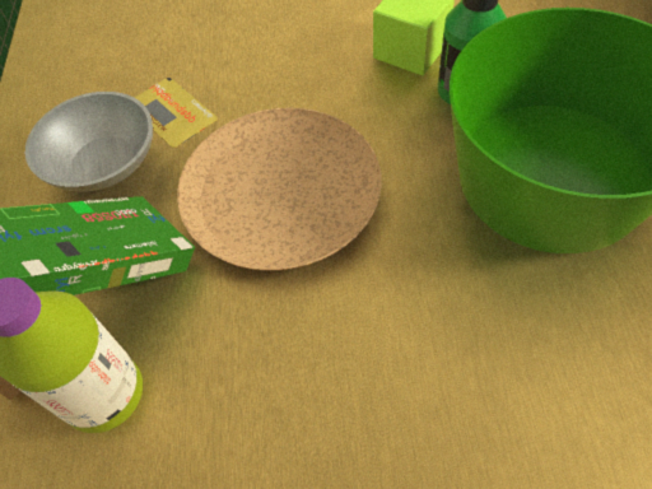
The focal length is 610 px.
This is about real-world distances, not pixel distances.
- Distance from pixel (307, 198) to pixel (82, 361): 23.8 centimetres
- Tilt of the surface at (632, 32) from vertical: 10 degrees
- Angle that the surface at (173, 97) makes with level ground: 0 degrees
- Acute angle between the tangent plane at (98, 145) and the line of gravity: 89 degrees
